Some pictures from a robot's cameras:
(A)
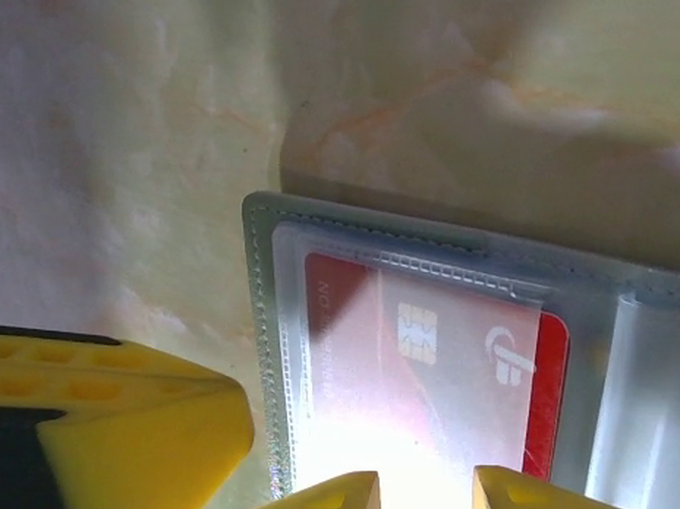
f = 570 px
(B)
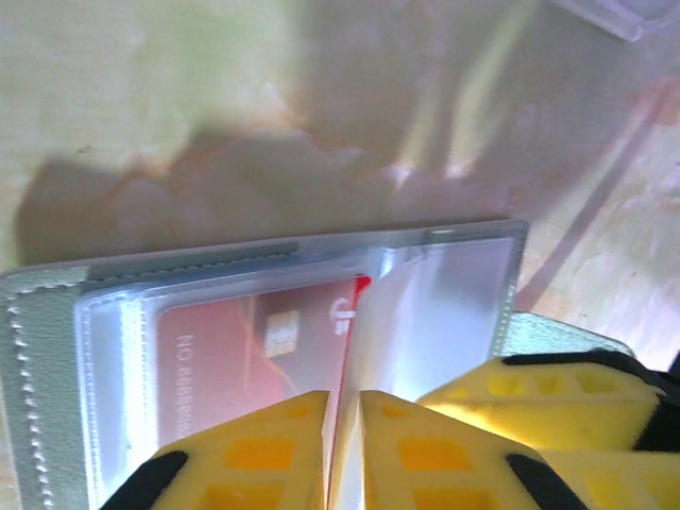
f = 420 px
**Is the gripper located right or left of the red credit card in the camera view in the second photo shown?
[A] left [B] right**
B

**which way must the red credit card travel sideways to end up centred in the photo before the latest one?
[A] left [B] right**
A

